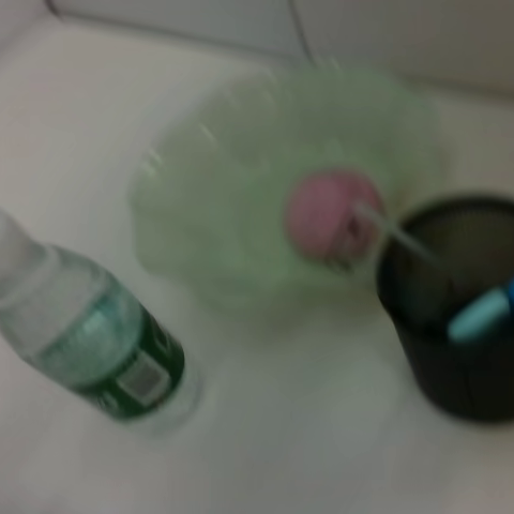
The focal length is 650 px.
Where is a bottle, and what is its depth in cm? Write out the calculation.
Position in the image: (74, 321)
Edge pixels: (29, 364), (96, 264)
Span in the image = √((96 - 29)² + (364 - 264)²) = 120 px
True span ≈ 5.9 cm
Depth = focal length · true span / span in the image = 650 · 5.9 / 120 = 32.0 cm
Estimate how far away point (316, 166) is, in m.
0.503
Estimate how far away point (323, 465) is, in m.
0.355
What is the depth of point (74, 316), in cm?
31.3
